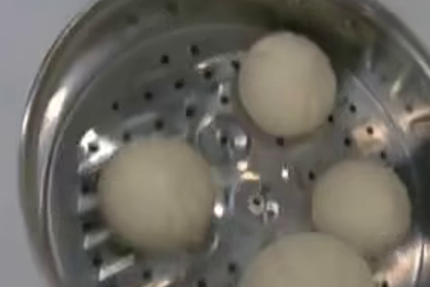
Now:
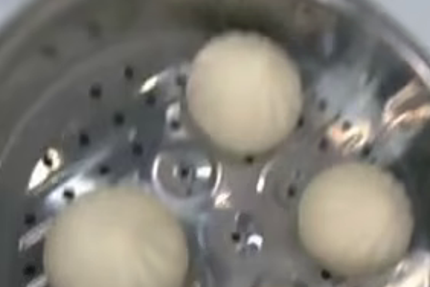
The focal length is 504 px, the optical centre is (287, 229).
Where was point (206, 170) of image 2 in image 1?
[242, 141]
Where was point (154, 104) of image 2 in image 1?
[210, 79]
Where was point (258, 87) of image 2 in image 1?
[298, 80]
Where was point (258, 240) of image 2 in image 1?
[276, 208]
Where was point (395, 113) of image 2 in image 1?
[413, 126]
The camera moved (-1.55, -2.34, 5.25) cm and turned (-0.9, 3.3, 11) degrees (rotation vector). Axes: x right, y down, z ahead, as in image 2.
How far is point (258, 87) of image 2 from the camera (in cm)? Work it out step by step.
Same point in image 1: (298, 80)
Lens distortion: small
Without the rotation = (298, 80) rotated by (0.9, -3.3, -11) degrees = (240, 75)
Disparity in x = 240 - 258 = -18 px
Pixels from centre = 240 - 287 = -47 px
Depth = (focal length * move right - pixels from centre * move ahead) / disparity = (504 * (-1.55) - (-47) * 5.25) / (-18) = (-781.2 - (-246.75)) / (-18) = -534.45 / (-18) = 29.7 cm
